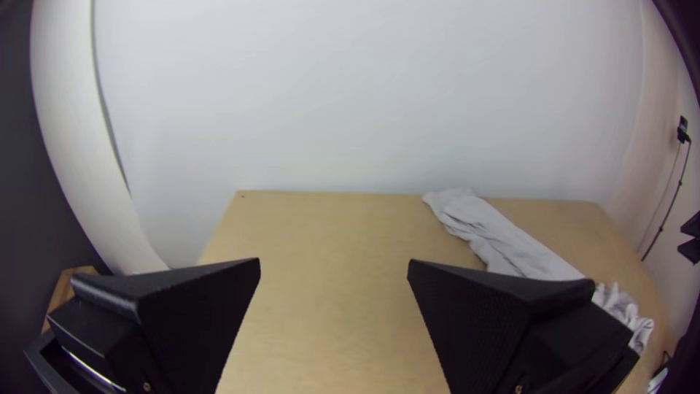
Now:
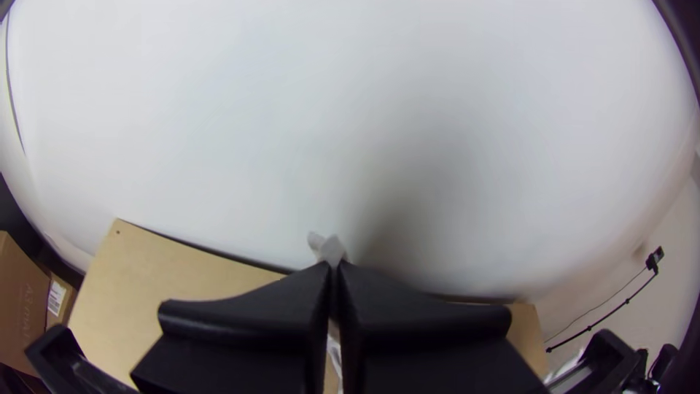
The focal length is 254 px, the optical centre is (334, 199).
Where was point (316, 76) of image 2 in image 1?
[375, 38]
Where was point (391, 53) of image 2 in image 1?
[404, 19]
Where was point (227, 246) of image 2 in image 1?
[340, 183]
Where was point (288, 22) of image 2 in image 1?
[354, 17]
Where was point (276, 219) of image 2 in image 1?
[374, 140]
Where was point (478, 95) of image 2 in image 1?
[454, 25]
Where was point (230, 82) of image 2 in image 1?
[333, 51]
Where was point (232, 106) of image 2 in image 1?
[336, 64]
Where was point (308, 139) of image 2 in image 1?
[382, 73]
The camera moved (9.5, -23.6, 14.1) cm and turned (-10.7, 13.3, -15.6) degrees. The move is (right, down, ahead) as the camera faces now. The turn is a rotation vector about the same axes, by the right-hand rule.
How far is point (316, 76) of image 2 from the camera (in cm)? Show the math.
Match in image 1: (375, 38)
Lens distortion: too large to triangulate
Estimated depth ≈ 21.3 cm
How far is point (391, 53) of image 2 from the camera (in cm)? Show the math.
Match in image 1: (404, 19)
Lens distortion: too large to triangulate
Estimated depth ≈ 19.5 cm
